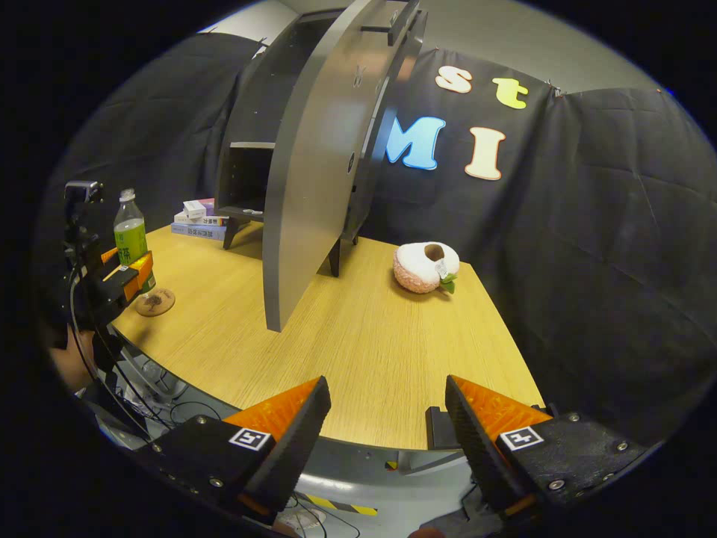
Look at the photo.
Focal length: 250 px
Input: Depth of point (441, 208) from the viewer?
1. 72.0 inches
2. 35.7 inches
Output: 2. 35.7 inches
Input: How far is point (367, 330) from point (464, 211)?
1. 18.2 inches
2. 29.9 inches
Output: 2. 29.9 inches
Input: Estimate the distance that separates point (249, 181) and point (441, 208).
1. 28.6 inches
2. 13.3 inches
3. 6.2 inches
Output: 1. 28.6 inches
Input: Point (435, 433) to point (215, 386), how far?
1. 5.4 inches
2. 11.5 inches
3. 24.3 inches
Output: 2. 11.5 inches
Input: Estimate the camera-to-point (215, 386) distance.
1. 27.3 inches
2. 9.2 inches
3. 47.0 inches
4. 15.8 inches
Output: 2. 9.2 inches
